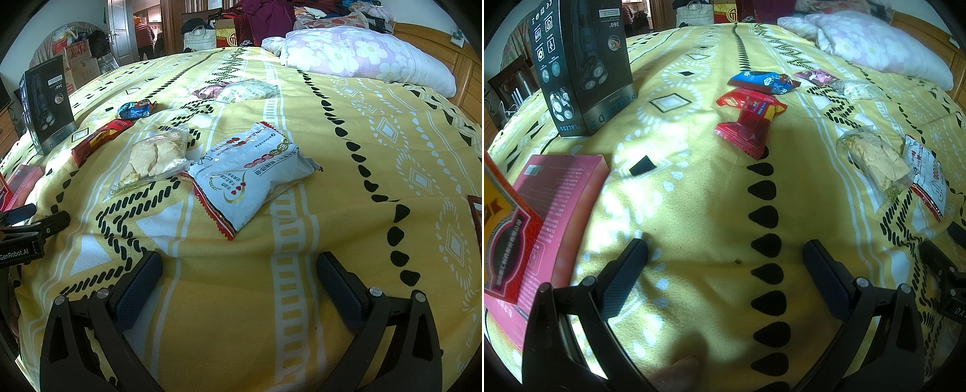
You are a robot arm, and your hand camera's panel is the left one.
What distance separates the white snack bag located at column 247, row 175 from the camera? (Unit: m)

That's 0.133 metres.

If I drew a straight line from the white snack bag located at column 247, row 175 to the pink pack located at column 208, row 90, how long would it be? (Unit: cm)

About 25.0 centimetres, straight-line.

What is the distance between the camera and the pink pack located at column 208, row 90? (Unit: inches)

Depth: 11.5 inches.

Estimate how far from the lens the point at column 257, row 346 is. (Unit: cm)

Approximately 7.3 centimetres.

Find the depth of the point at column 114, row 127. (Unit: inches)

8.4 inches, roughly.

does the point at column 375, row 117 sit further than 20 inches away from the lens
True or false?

false

